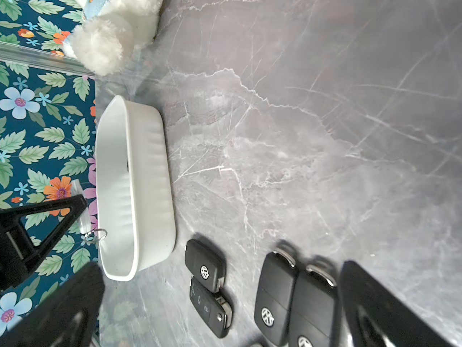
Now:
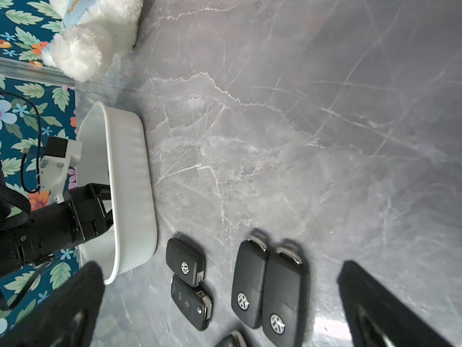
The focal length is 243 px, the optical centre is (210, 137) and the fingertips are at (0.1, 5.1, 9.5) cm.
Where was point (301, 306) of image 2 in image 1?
[334, 333]
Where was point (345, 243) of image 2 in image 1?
[389, 270]
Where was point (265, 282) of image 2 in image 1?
[293, 301]
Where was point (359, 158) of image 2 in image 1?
[411, 176]
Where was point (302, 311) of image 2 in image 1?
[335, 337]
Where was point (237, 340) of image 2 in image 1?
out of view
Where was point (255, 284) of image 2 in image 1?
[282, 301]
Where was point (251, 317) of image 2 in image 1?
[276, 334]
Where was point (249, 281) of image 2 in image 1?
[274, 296]
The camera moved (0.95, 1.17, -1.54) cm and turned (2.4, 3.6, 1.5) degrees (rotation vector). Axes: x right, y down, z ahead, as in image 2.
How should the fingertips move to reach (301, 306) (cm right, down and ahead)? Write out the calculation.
Same point in image 1: (334, 333)
Lens distortion: small
Without the rotation = (334, 333) rotated by (-2.4, -3.6, -1.5) degrees = (324, 341)
Parallax in y = 341 - 306 = 35 px
Pixels from centre = 341 - 137 = 204 px
Depth = (focal length × move down - pixels from centre × move ahead) / parallax = (243 × 1.17 - 204 × (-1.54)) / 35 = (284.31 - (-314.16)) / 35 = 598.47 / 35 = 17.1 cm
Right of the camera ≈ 6.4 cm
Down from the camera ≈ 11.2 cm
Offset = (right, down, depth) - fingertips = (6.4, 11.2, 17.1) - (0.1, 5.1, 9.5) = (6.3, 6.1, 7.6) cm
Between the fingers? no
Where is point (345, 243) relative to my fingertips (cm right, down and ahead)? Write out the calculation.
Same point in image 1: (389, 270)
Lens distortion: small
Without the rotation = (389, 270) rotated by (-2.4, -3.6, -1.5) degrees = (374, 273)
Parallax in y = 273 - 243 = 30 px
Pixels from centre = 273 - 137 = 136 px
Depth = (focal length × move down - pixels from centre × move ahead) / parallax = (243 × 1.17 - 136 × (-1.54)) / 30 = (284.31 - (-209.44)) / 30 = 493.75 / 30 = 16.5 cm
Right of the camera ≈ 9.2 cm
Down from the camera ≈ 6.7 cm
Offset = (right, down, depth) - fingertips = (9.2, 6.7, 16.5) - (0.1, 5.1, 9.5) = (9.1, 1.6, 7.0) cm
Between the fingers? no
